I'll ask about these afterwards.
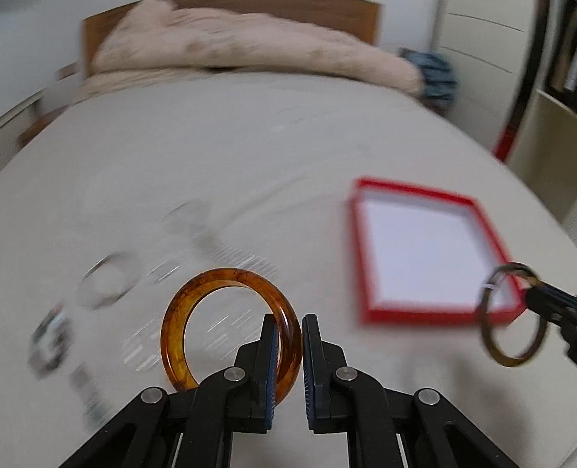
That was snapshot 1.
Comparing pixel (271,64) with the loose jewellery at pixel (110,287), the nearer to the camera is the loose jewellery at pixel (110,287).
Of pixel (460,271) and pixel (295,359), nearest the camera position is pixel (295,359).
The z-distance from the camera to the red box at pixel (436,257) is 290 mm.
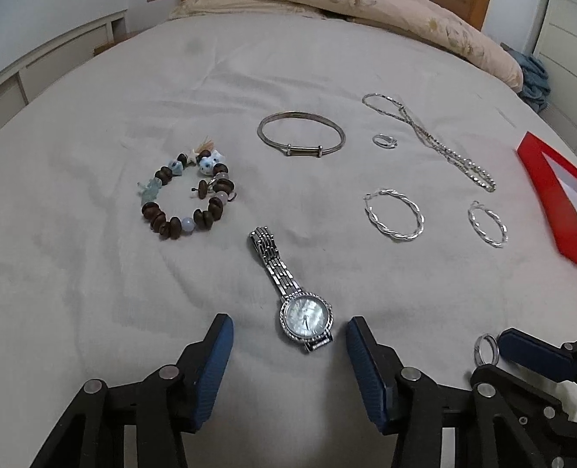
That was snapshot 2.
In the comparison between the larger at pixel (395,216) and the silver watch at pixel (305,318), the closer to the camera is the silver watch.
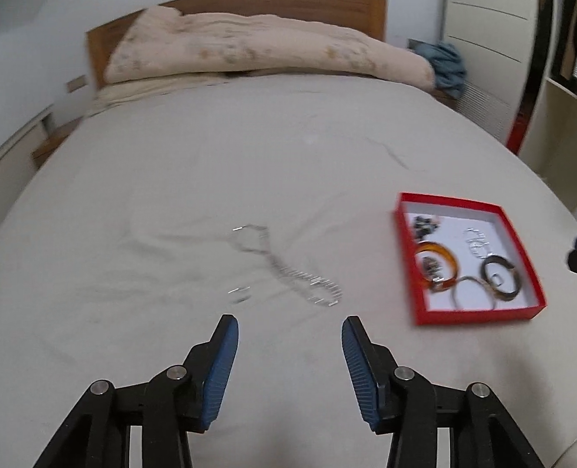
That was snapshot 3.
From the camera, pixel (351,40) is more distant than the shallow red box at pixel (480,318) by 785 mm.
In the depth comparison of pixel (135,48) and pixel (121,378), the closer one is pixel (121,378).
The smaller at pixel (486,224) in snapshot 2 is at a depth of 162 mm.
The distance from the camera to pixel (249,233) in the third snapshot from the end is 304 mm.
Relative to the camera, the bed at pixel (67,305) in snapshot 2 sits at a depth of 101 mm.
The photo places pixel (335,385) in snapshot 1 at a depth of 67 mm.
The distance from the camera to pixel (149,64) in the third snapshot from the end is 912 mm.
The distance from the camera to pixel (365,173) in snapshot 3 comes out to 490 mm.
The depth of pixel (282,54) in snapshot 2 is 360 mm.
